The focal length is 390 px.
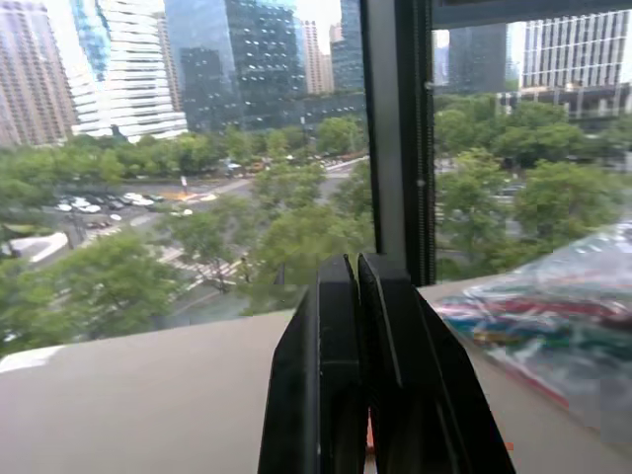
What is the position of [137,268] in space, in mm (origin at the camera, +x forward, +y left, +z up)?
(898, 410, -68)

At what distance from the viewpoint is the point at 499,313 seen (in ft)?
1.28

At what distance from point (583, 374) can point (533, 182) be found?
670mm

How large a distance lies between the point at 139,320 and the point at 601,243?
0.92 metres

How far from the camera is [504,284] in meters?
0.44

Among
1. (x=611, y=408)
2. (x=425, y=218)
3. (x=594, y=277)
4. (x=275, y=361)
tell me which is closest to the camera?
(x=275, y=361)

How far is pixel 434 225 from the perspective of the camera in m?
0.81

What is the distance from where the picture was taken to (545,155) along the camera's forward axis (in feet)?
2.83

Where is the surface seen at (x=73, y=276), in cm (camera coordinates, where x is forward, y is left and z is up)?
(88.8, 55.4, -8.8)

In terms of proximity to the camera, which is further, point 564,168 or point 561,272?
point 564,168

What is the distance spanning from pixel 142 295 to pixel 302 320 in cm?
93.2

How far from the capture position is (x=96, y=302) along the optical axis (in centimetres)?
89.1

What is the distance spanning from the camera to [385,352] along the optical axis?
65 millimetres

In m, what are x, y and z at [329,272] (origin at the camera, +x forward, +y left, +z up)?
(0.085, -0.003, -0.007)

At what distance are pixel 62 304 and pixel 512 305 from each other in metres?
0.93

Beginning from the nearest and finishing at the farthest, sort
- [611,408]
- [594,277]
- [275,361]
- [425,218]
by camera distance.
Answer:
[275,361] < [611,408] < [594,277] < [425,218]

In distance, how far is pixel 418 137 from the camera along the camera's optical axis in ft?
2.45

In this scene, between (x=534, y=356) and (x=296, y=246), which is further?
(x=296, y=246)

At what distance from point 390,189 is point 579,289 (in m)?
0.46

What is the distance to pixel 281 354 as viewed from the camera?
0.07m

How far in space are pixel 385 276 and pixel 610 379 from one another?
33.2 centimetres

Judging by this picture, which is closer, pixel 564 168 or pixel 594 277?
pixel 594 277

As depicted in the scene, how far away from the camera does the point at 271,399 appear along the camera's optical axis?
0.06 metres
